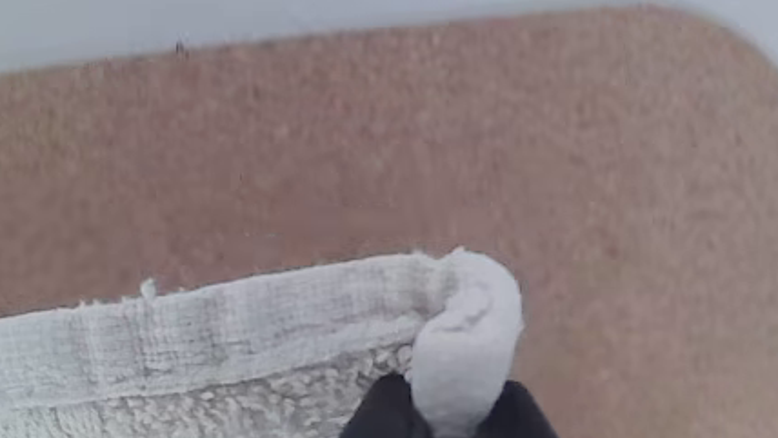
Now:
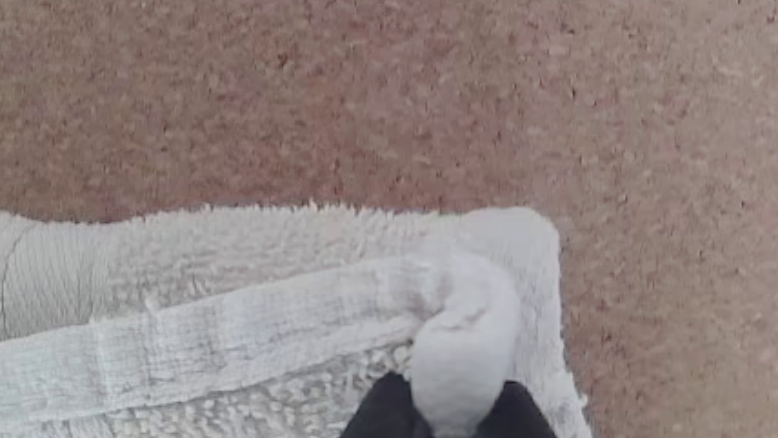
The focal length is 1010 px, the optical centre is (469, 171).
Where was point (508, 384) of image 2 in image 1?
on the gripper
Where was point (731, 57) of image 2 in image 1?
out of view
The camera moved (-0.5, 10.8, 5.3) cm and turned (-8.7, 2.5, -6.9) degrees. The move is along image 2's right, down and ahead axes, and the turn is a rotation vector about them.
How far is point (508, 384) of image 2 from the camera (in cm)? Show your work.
Match in image 1: it moves with the camera, so can't triangulate
Depth by eye ≈ 9.0 cm
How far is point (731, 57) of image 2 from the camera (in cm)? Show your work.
Match in image 1: out of view, so can't triangulate
Depth by eye ≈ 16.7 cm
